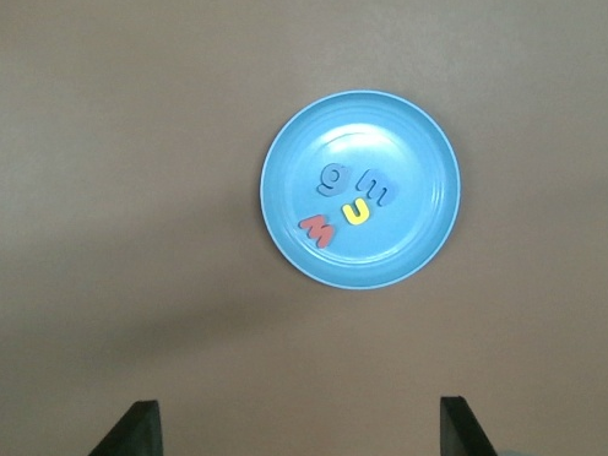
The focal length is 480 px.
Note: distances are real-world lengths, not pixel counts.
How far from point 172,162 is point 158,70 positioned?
90 millimetres

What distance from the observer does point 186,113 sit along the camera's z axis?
479 millimetres

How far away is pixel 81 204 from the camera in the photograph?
19.66 inches

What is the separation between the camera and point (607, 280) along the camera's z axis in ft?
1.641

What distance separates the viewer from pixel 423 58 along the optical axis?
0.463 m

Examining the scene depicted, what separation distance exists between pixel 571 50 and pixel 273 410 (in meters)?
0.496

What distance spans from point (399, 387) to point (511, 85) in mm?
347

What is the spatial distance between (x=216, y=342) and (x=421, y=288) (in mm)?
231

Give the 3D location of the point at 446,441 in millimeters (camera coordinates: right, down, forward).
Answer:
(42, 63, 136)

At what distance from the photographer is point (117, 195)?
49.7cm

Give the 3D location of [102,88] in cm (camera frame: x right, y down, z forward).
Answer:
(-19.7, -13.7, 47.7)

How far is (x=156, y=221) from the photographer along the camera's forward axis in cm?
50.1

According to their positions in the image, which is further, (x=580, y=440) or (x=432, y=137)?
(x=580, y=440)

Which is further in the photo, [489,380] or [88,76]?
[489,380]

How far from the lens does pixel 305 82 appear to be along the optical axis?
47.0 centimetres

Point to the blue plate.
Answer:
(369, 134)

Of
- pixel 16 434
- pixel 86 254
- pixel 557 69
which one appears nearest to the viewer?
pixel 557 69

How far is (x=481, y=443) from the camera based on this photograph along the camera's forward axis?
116 mm
